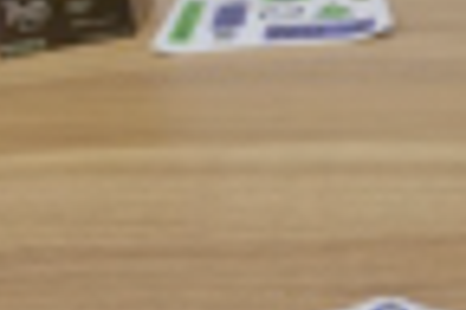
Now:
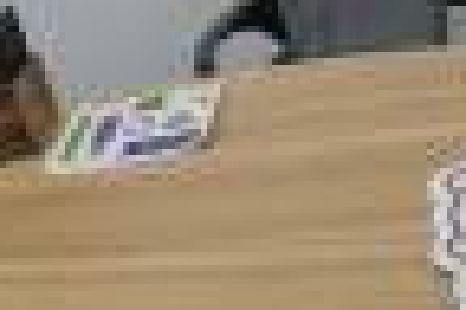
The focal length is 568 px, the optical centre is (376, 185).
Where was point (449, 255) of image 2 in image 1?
out of view
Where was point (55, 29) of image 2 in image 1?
out of view
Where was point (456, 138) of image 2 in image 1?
out of view
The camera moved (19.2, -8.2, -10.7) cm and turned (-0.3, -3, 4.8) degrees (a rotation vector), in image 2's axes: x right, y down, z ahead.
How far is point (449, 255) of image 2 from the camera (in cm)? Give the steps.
Match in image 1: out of view, so can't triangulate
Depth by eye ≈ 39.9 cm
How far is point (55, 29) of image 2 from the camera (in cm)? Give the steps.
Match in image 1: out of view, so can't triangulate
Depth by eye ≈ 167.7 cm
